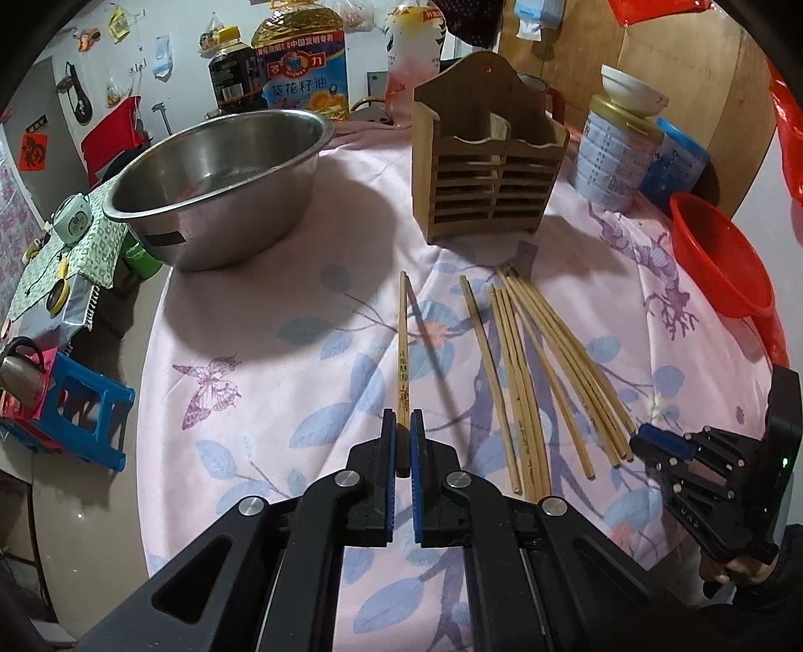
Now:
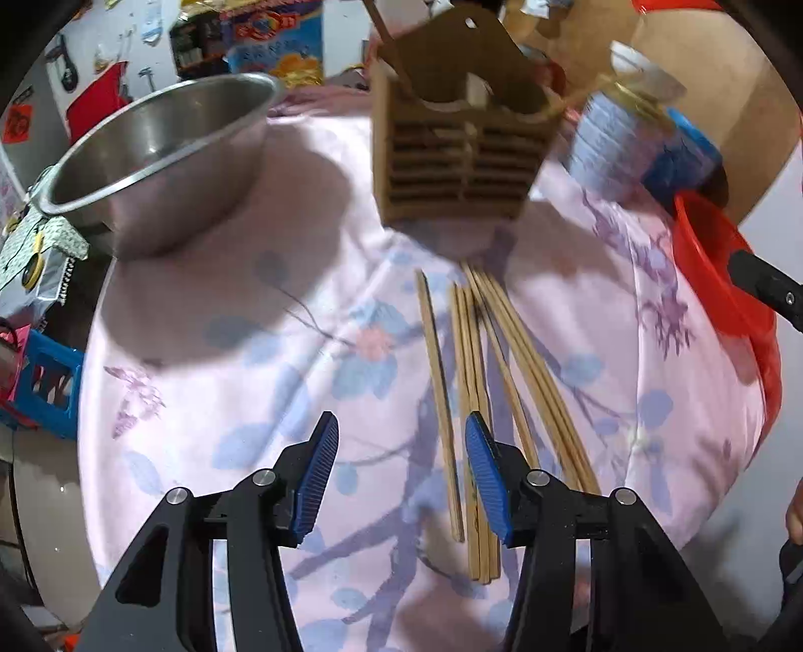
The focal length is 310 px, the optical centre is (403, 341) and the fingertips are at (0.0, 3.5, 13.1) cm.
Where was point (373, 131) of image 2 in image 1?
[414, 162]
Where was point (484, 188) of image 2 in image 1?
[509, 208]
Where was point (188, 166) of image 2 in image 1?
[255, 189]
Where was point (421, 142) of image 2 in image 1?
[457, 171]
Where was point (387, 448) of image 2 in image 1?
[451, 417]
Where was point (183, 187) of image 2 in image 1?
[248, 207]
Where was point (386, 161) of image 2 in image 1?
[431, 187]
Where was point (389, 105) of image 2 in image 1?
[433, 142]
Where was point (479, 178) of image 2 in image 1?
[504, 200]
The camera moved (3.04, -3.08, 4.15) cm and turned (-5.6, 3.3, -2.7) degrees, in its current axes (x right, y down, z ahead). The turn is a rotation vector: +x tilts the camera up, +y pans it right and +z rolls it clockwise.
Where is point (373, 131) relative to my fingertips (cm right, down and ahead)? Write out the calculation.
In image 1: (414, 162)
Lens distortion: too large to triangulate
Depth: about 21.8 cm
Right of the camera: about -2.5 cm
Down from the camera: about -17.9 cm
Offset = (right, down, depth) - fingertips = (-2.5, -17.9, 21.8) - (0.0, 3.5, 13.1) = (-2.5, -21.4, 8.7) cm
Between the fingers? no
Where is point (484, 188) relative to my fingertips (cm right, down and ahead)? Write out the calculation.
In image 1: (509, 208)
Lens distortion: too large to triangulate
Depth: about 23.8 cm
Right of the camera: about 7.0 cm
Down from the camera: about -13.2 cm
Offset = (right, down, depth) - fingertips = (7.0, -13.2, 23.8) - (0.0, 3.5, 13.1) = (7.0, -16.7, 10.7) cm
Between the fingers? no
